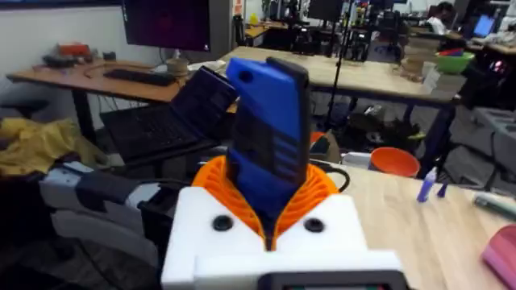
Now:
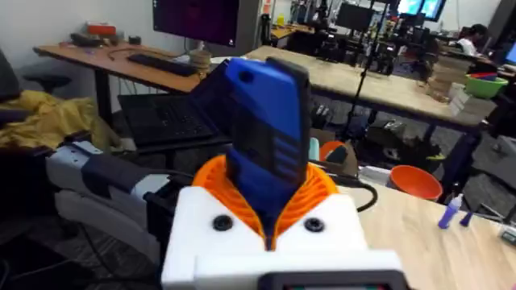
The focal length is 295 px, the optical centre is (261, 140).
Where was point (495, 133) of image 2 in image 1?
[471, 105]
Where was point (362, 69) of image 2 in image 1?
[337, 59]
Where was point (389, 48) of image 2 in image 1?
[361, 35]
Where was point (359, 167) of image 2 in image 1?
[342, 155]
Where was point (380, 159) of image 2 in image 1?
[365, 144]
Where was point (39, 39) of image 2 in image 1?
[12, 65]
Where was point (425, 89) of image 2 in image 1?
[399, 71]
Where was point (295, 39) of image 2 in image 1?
[270, 37]
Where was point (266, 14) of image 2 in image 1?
[238, 15]
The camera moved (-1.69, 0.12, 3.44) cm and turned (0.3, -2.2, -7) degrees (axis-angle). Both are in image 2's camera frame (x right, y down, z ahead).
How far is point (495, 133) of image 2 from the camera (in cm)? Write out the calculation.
Match in image 1: (471, 105)
Lens distortion: small
With the camera's turn undone = (471, 105) rotated by (-0.3, 2.2, 7) degrees = (491, 133)
Shift in x = 491 - 495 = -4 px, too small to triangulate
Depth ≈ 300.4 cm
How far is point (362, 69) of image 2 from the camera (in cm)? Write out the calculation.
Match in image 1: (337, 59)
Lens distortion: small
With the camera's turn undone = (337, 59) rotated by (-0.3, 2.2, 7) degrees = (358, 70)
Shift in x = 358 - 362 = -4 px, too small to triangulate
Depth ≈ 240.4 cm
